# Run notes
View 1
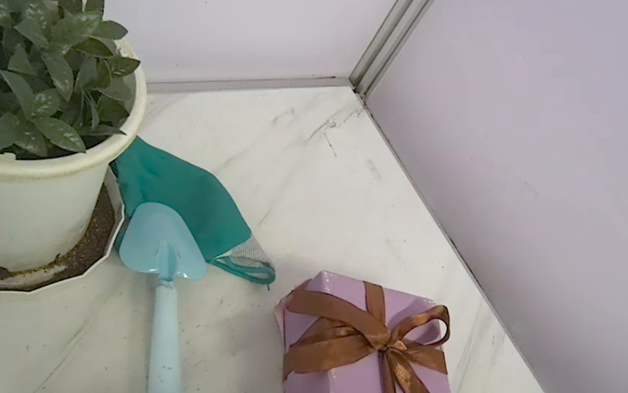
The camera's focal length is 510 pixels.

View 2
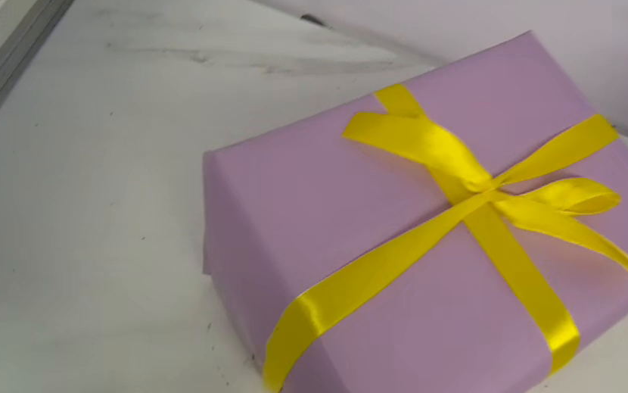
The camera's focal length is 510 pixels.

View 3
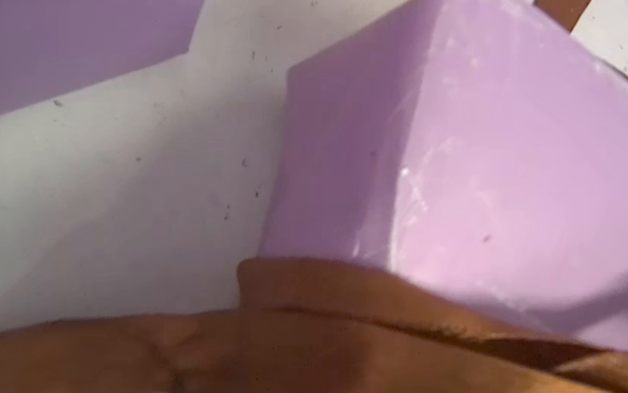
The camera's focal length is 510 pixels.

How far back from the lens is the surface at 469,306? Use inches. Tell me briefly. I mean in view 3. I'd say 3.1 in.
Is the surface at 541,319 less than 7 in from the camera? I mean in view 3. Yep
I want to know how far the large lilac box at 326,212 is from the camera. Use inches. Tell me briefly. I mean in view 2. It's 9.7 in away.
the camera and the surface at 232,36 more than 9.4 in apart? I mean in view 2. Yep
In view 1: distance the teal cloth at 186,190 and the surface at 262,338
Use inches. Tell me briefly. Estimated: 6.1 in.
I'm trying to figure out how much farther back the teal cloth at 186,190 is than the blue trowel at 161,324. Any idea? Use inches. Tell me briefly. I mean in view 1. By about 4.3 in.
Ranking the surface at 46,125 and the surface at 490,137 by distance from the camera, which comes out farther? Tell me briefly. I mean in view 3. The surface at 46,125 is further.
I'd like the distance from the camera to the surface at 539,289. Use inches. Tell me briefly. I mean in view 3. Depth: 3.4 in.
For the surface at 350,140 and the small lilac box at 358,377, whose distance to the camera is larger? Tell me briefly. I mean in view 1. The surface at 350,140 is further.
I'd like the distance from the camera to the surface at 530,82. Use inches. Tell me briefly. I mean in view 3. The camera is 3.7 in from the surface at 530,82.
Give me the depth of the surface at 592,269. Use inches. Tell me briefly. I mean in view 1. About 24.4 in from the camera.
